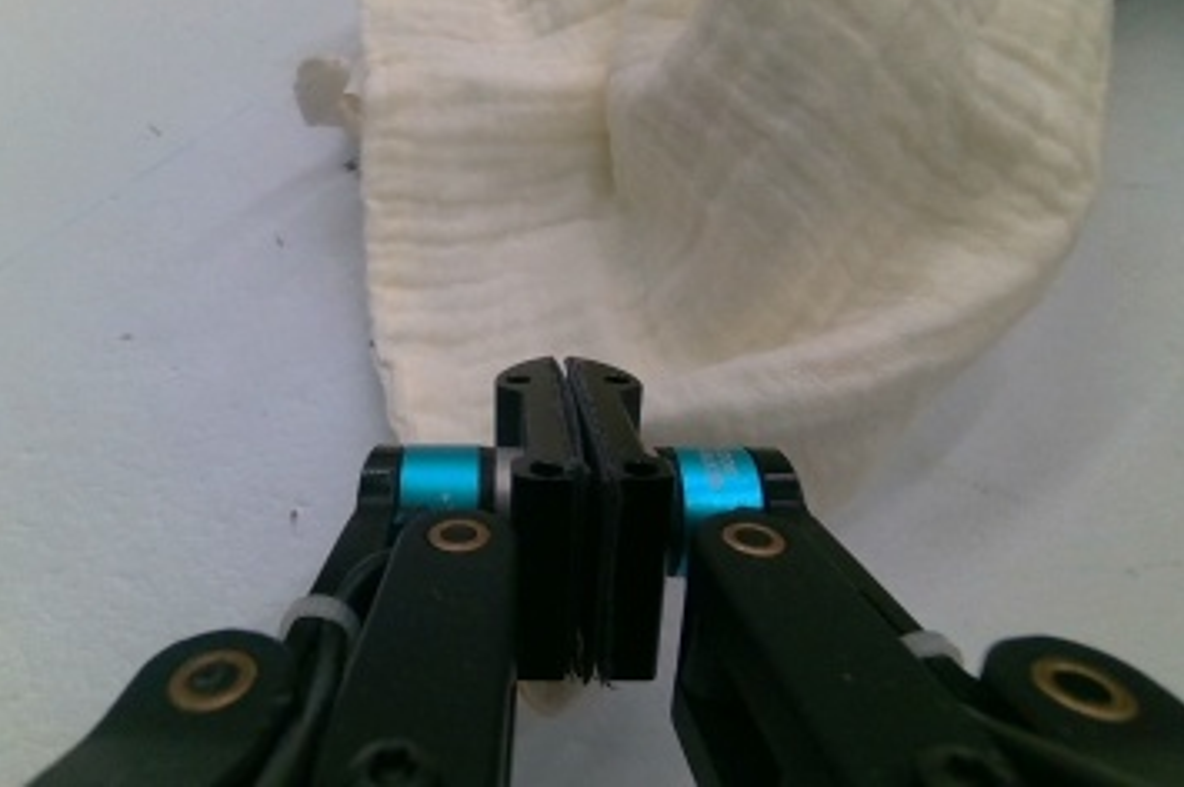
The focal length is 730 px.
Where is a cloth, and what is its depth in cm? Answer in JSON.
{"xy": [728, 188], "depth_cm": 13.3}
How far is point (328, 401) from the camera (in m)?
0.14
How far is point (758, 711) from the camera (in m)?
0.06
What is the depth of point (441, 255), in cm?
15.6
